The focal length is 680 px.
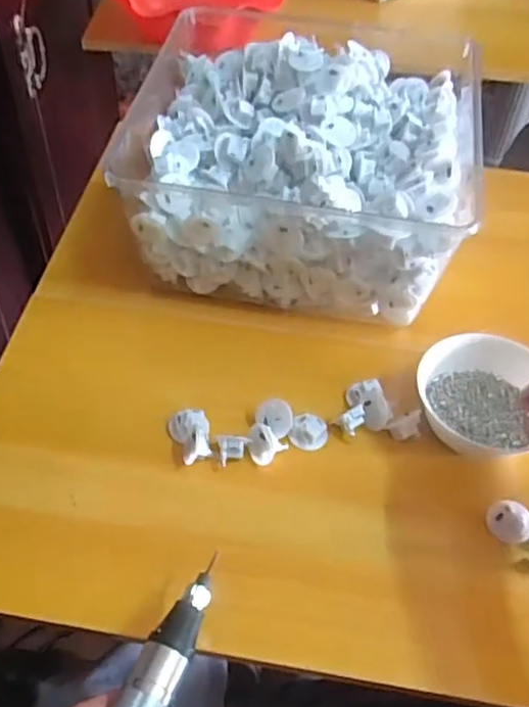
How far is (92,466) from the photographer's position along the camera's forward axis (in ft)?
1.76

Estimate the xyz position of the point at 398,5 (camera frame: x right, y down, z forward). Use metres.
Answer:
(0.183, -0.475, 0.984)

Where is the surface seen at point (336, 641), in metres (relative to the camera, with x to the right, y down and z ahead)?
(0.049, 0.199, 0.458)

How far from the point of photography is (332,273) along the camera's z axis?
0.59 meters

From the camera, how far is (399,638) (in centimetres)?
46.0

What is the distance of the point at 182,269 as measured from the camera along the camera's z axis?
2.052ft

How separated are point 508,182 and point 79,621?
0.62 meters

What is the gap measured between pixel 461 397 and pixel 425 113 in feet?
0.90

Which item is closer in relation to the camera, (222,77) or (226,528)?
(226,528)

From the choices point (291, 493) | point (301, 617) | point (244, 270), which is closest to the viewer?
point (301, 617)

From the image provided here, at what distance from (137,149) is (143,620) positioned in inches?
15.52

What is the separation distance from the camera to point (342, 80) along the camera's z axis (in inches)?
25.32

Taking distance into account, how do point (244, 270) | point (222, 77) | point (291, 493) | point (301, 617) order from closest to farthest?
1. point (301, 617)
2. point (291, 493)
3. point (244, 270)
4. point (222, 77)

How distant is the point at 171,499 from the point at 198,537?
0.04 m

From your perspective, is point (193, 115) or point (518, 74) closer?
point (193, 115)

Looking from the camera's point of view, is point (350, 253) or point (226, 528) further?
point (350, 253)

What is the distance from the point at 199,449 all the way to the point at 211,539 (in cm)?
7.1

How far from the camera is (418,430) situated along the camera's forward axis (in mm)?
563

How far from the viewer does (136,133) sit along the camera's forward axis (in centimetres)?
61.8

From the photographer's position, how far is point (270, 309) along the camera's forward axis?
0.66 meters

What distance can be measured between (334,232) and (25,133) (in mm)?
461

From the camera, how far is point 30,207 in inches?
34.56

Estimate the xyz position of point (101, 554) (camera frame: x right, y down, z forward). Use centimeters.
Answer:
(-12.1, 14.9, 48.9)
